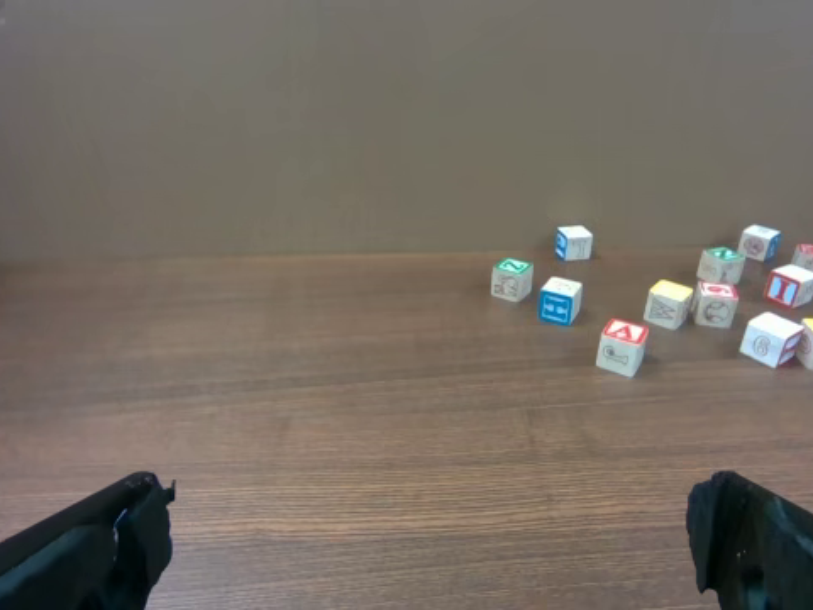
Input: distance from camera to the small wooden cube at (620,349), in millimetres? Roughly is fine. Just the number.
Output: 421
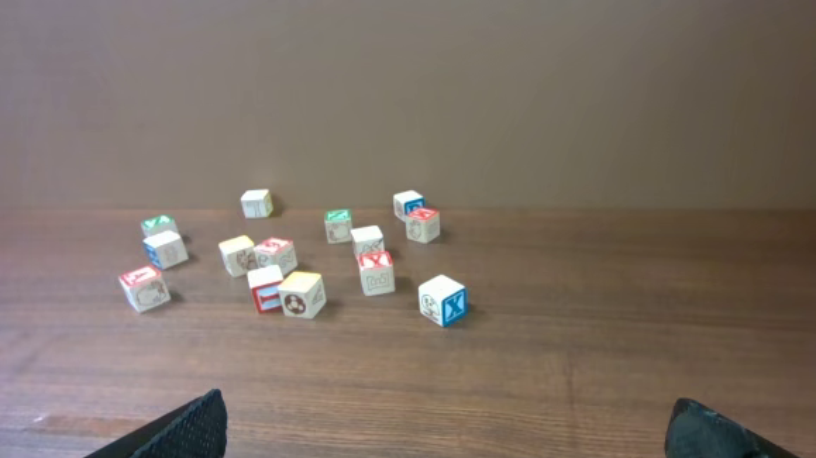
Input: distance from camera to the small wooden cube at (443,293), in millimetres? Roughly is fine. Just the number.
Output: 395
